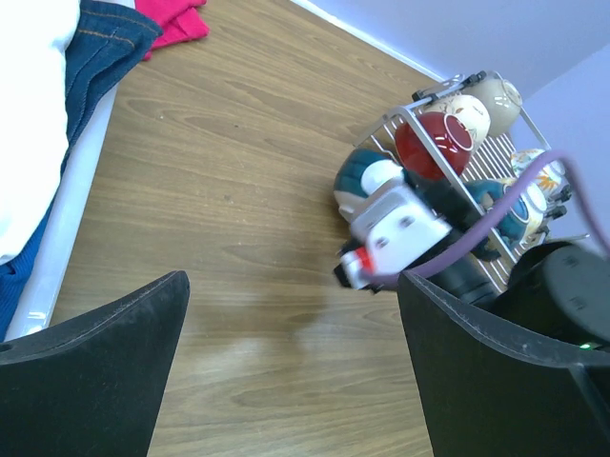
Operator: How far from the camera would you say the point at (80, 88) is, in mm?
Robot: Roughly 220mm.
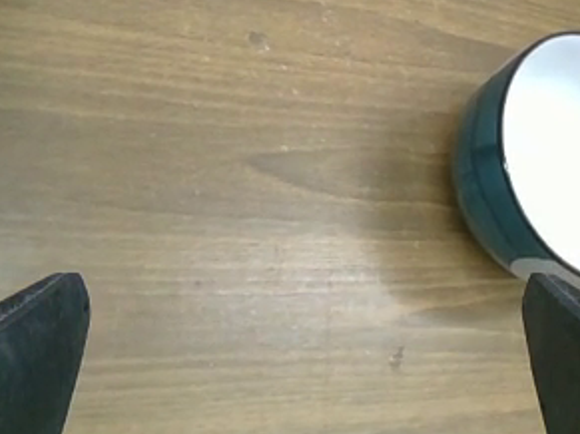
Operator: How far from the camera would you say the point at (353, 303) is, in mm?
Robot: Roughly 337mm.
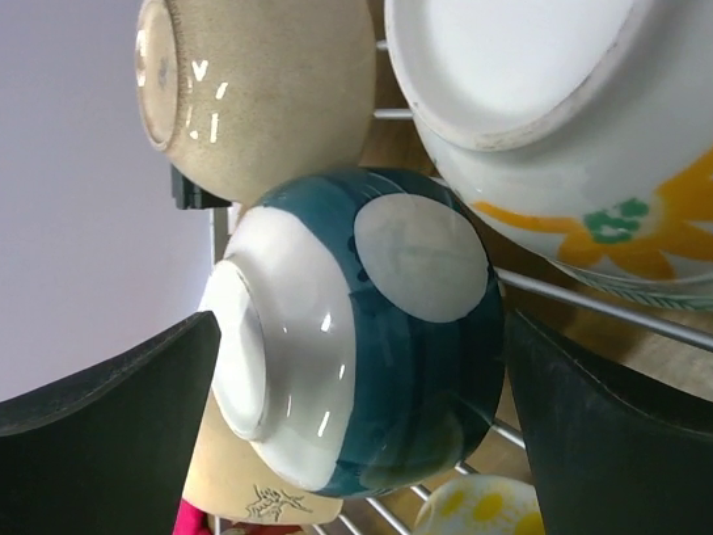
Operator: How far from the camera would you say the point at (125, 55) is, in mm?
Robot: Roughly 337mm.
